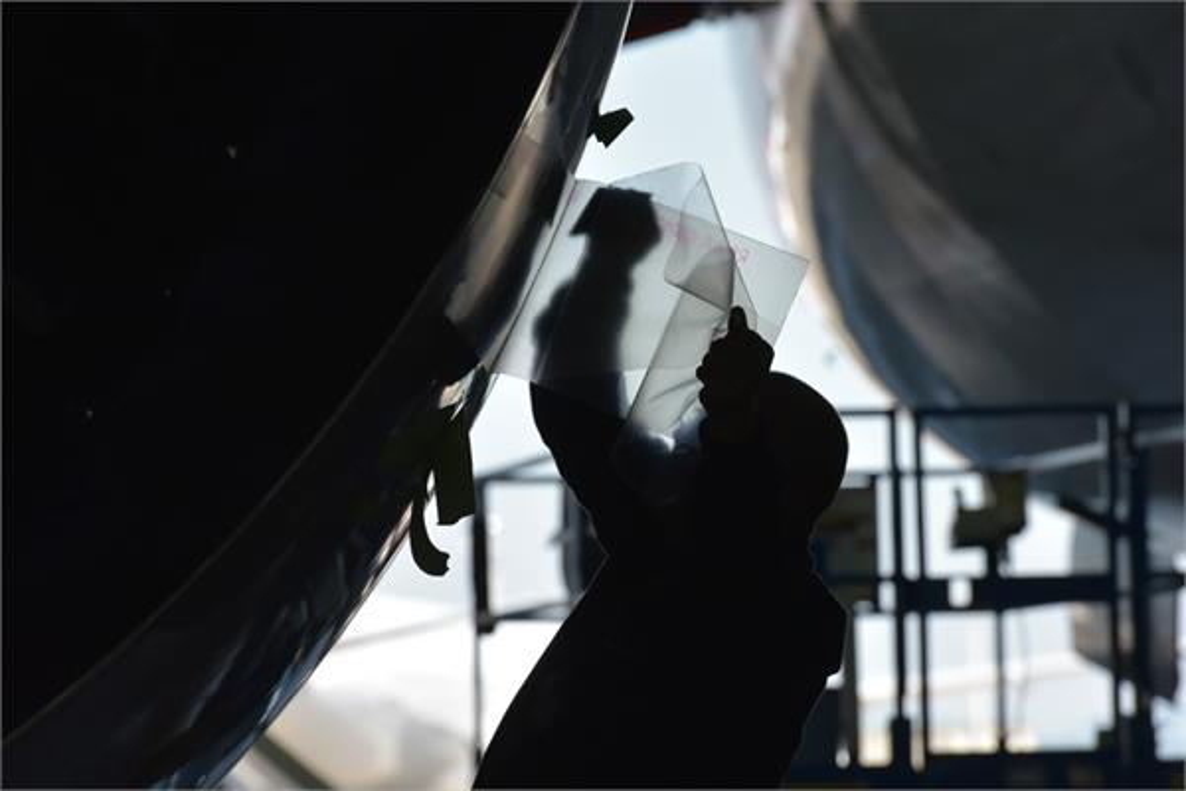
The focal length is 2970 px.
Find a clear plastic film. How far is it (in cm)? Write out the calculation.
Position in the image: (641, 311)
Opposite edges: (621, 473), (692, 165)
Apparent size = sqrt((692 - 621)**2 + (473 - 165)**2) = 316 px
Physical size ~ 45.0 cm
Distance from the camera = focal length * physical size / apparent size = 2970 * 45.0 / 316 = 422.9 cm
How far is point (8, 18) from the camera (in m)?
3.504
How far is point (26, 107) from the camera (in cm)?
349.4
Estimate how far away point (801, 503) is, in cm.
432.8
